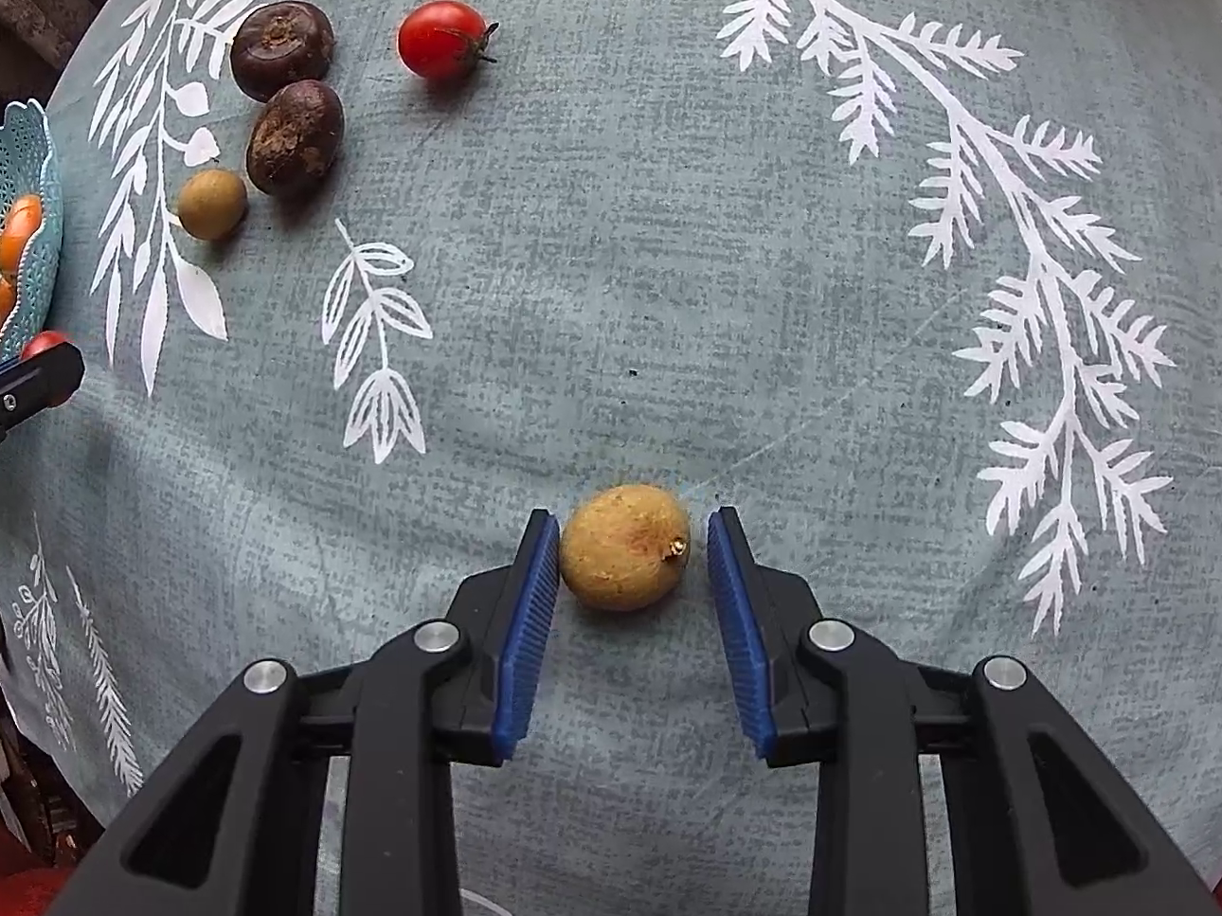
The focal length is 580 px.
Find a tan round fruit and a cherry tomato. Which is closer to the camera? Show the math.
Tan round fruit: pixel (625, 545), depth ≈ 11.4 cm
Cherry tomato: pixel (440, 40), depth ≈ 14.6 cm
Comparison: 11.4 < 14.6
Closer: tan round fruit
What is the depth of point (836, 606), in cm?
12.1
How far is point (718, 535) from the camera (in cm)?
11.0
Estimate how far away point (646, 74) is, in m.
0.151
